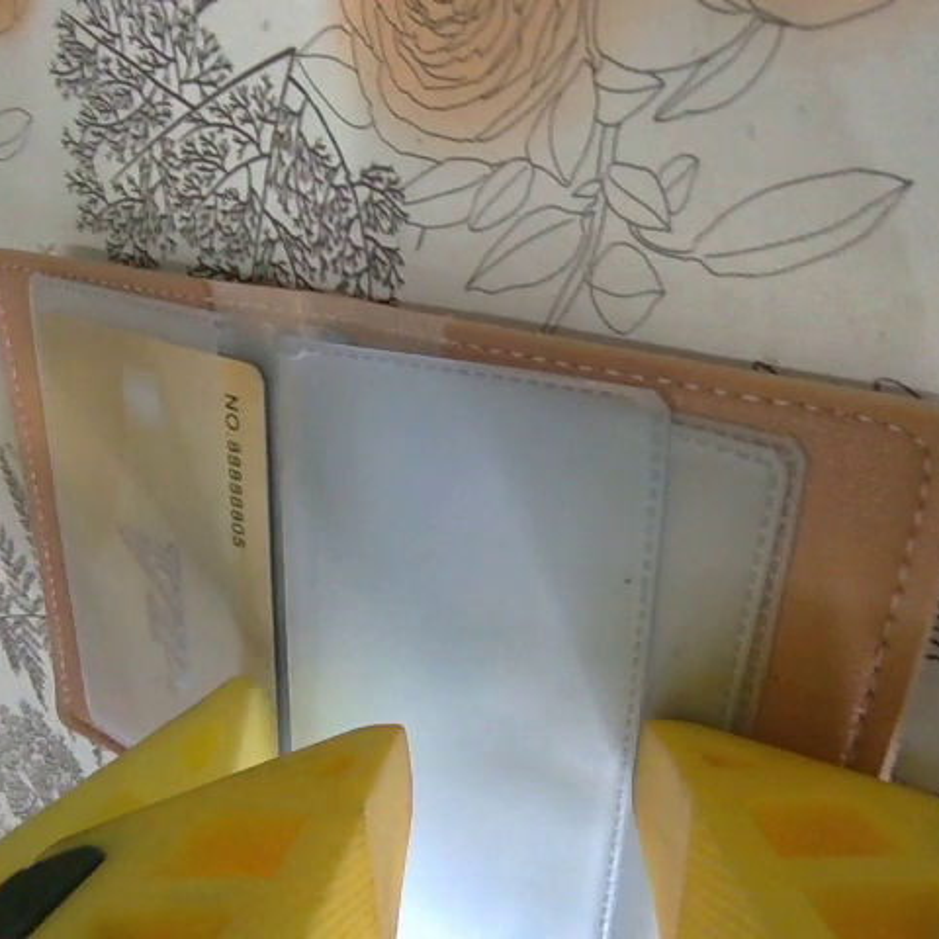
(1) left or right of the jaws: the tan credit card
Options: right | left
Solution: left
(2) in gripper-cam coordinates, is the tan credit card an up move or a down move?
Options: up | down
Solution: up
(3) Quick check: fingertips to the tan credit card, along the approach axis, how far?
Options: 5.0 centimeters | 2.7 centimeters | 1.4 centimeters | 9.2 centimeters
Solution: 5.0 centimeters
